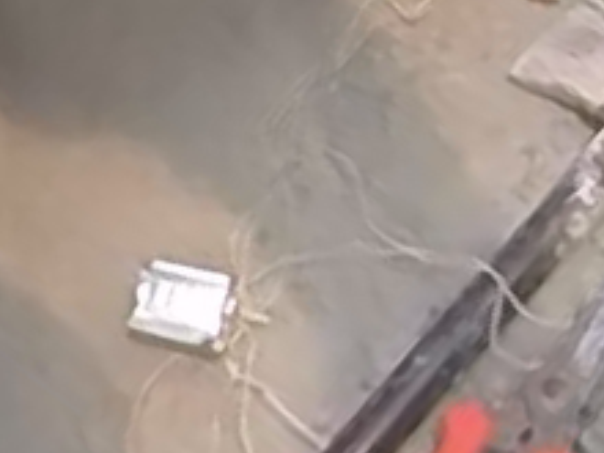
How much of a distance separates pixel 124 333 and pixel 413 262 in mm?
112

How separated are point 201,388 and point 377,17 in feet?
0.530

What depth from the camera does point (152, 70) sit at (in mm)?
623

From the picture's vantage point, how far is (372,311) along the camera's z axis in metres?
0.597

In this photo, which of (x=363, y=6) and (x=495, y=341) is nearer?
(x=495, y=341)

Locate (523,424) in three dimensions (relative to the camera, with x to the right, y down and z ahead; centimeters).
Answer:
(7.9, 7.1, 57.5)

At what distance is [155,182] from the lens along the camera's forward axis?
2.007ft

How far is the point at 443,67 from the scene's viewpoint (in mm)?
625

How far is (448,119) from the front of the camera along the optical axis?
0.621 m

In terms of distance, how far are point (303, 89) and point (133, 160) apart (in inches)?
2.84

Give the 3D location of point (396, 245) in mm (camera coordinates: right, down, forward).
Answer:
(36, 7, 604)

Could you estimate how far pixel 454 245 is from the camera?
23.70 inches

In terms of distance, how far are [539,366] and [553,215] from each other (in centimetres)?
5.5

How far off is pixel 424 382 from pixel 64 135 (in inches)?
6.64

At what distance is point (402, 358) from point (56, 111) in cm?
16.5

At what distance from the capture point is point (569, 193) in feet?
1.915

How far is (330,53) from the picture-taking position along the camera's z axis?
627 mm

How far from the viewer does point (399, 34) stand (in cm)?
62.7

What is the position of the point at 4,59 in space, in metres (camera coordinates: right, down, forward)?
(-0.117, -0.066, 0.620)
